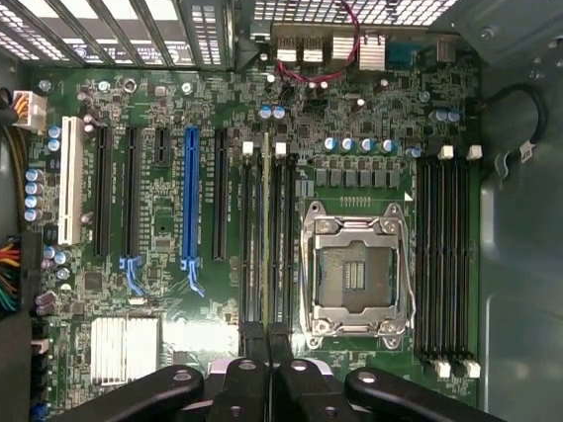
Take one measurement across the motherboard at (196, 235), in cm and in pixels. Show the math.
Physical size ≈ 30.7 cm
Opposite edges: (43, 239), (477, 230)
Size in pixels = √((477 − 43)² + (239 − 230)²) = 434 px
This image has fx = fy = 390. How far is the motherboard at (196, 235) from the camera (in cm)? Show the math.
Distance = focal length × physical size ÷ size in pixels = 390 × 30.7 ÷ 434 = 27.6 cm
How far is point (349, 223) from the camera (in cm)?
27.3
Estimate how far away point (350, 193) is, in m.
0.277
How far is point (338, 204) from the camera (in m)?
0.276
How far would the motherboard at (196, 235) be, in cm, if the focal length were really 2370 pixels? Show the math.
Distance = focal length × physical size ÷ size in pixels = 2370 × 30.7 ÷ 434 = 167.6 cm
